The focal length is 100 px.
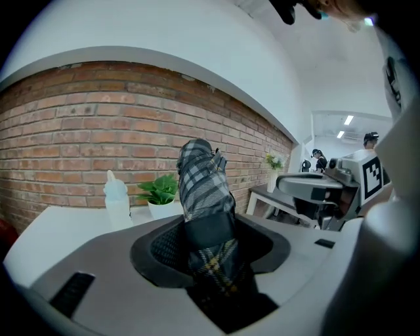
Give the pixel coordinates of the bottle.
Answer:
(117, 197)

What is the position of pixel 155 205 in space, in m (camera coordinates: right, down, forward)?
(-0.214, 0.147, 0.341)

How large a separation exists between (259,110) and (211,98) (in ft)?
1.40

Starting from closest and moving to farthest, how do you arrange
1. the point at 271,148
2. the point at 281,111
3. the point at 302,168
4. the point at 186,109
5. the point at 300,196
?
the point at 300,196 → the point at 186,109 → the point at 281,111 → the point at 271,148 → the point at 302,168

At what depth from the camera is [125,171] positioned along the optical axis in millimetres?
379

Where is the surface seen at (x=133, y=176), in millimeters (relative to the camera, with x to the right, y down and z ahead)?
(-370, 43, 401)

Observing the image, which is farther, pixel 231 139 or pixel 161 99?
pixel 231 139

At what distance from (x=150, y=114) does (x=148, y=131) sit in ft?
0.27

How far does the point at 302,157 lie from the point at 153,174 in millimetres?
2417

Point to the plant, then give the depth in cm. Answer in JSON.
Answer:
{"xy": [158, 191], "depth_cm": 34.7}

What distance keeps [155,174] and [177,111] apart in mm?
343

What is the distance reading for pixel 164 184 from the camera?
0.36m

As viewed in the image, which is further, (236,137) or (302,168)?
(302,168)

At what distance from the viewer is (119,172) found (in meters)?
0.36

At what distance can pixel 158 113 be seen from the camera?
409 millimetres

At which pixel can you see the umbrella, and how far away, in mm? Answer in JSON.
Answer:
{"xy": [205, 191], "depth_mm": 102}

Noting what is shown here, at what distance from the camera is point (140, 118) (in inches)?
14.68

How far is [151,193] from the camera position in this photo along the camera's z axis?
1.125 ft

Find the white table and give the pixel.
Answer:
[53, 230]

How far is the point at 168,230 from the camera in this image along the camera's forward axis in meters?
0.07

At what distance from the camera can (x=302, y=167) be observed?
5.171 ft
